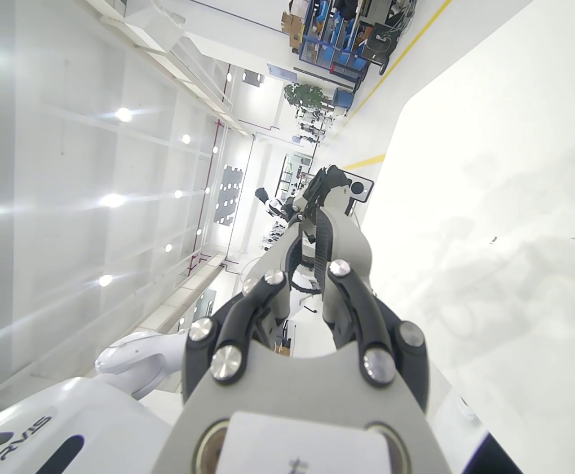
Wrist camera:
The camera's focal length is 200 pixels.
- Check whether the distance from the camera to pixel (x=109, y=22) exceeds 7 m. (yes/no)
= No
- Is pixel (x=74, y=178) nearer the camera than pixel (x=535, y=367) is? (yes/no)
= No
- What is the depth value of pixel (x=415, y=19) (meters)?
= 2.52
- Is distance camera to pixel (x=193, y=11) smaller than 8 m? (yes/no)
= Yes
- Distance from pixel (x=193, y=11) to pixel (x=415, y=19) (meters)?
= 4.14
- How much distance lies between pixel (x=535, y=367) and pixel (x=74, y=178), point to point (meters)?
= 5.37
